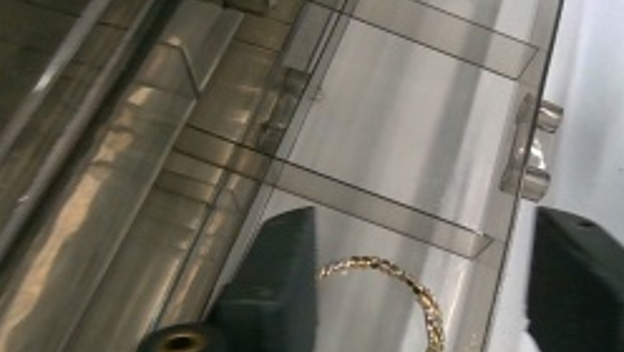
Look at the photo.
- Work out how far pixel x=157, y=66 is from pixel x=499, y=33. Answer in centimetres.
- 16.9 centimetres
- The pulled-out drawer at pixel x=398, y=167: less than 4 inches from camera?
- No
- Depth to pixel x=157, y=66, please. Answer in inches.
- 4.5 inches
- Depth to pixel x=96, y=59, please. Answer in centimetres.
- 10.2 centimetres
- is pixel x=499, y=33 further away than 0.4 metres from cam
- No
